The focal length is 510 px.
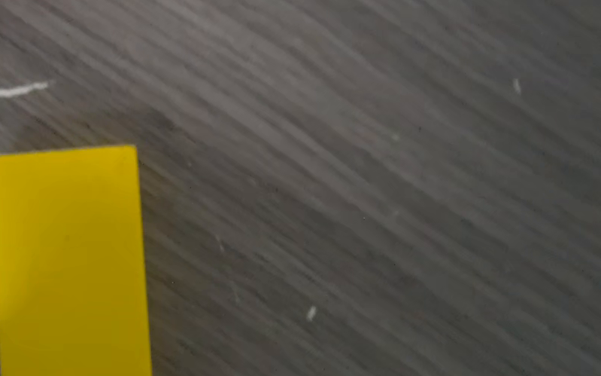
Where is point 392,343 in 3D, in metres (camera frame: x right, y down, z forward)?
(0.017, 0.031, 0.125)

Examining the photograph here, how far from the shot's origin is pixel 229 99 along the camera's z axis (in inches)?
4.46

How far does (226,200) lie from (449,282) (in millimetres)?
50

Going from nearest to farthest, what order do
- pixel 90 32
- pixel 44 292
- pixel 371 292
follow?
pixel 44 292 < pixel 90 32 < pixel 371 292

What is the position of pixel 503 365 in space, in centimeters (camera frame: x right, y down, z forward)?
(3.9, 3.4, 13.2)

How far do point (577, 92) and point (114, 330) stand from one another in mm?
108

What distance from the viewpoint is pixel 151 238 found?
11.0cm

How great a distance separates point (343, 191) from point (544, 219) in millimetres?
42

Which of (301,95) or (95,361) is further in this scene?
(301,95)

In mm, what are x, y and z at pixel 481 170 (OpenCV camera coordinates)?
(36, -4, 130)

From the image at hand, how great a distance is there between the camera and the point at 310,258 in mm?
120

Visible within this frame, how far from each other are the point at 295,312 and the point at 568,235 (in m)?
0.059

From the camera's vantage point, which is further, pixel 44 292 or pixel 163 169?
pixel 163 169

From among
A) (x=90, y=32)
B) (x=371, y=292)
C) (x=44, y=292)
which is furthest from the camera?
(x=371, y=292)

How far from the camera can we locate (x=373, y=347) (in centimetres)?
12.4

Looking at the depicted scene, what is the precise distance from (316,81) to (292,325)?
5.0 centimetres

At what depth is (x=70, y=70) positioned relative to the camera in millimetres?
103

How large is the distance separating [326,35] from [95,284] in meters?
0.071

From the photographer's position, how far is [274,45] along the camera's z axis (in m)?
0.116

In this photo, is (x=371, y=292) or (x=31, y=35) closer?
(x=31, y=35)

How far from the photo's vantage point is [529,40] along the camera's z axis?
131 mm

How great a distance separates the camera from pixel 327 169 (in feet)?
0.394

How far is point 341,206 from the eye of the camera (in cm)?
12.1
